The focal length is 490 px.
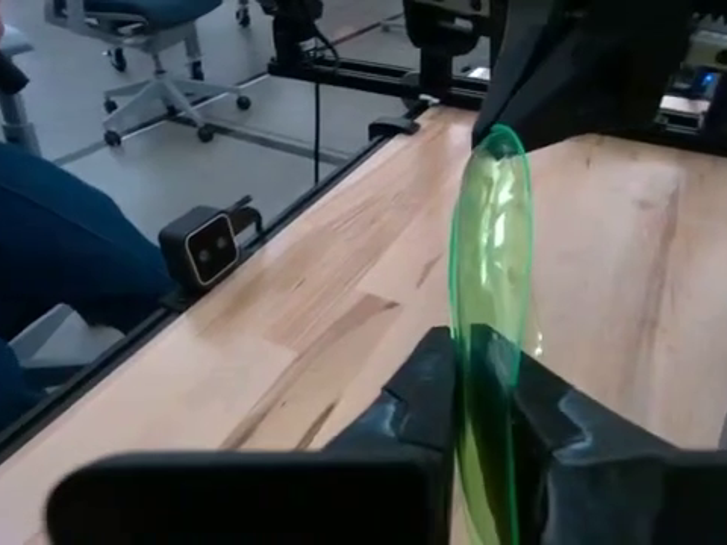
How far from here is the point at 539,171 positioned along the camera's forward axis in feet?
1.765

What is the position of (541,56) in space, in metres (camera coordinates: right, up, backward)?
(0.061, 0.074, -0.163)

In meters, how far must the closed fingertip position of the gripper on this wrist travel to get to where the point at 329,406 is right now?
0.206

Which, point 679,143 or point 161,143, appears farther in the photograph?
point 161,143

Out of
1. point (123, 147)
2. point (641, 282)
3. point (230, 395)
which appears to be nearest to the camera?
point (230, 395)

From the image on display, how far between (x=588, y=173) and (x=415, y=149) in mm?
202

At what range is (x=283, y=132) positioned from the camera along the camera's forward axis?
290.7 centimetres

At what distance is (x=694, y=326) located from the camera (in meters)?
0.334

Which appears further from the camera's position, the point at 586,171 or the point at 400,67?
the point at 400,67

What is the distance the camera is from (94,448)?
29.1 centimetres

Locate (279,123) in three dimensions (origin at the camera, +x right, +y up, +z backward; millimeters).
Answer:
(-496, 896, -3012)

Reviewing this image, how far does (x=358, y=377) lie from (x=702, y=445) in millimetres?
204

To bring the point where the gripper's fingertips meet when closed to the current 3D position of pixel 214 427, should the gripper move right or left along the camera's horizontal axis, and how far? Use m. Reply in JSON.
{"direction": "left", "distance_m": 0.106}

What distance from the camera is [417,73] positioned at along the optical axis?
0.739 meters

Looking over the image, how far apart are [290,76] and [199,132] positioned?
2348 mm

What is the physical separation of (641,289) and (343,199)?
0.289m

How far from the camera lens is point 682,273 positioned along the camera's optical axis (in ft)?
1.259

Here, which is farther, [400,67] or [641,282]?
[400,67]

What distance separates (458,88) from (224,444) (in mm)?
603

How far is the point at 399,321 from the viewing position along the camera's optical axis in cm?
35.4

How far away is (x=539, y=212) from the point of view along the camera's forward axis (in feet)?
1.537

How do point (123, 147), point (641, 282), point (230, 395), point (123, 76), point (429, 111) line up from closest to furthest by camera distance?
point (230, 395), point (641, 282), point (429, 111), point (123, 147), point (123, 76)

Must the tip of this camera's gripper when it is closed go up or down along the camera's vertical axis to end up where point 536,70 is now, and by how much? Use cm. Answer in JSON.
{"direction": "up", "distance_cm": 8.5}

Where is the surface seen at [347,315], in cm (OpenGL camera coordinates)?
(-1.1, -3.1, -36.3)

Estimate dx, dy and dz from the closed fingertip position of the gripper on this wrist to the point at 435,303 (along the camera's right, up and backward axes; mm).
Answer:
(35, -5, -264)

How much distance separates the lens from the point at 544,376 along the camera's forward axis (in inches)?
2.99

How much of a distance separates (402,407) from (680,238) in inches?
18.00
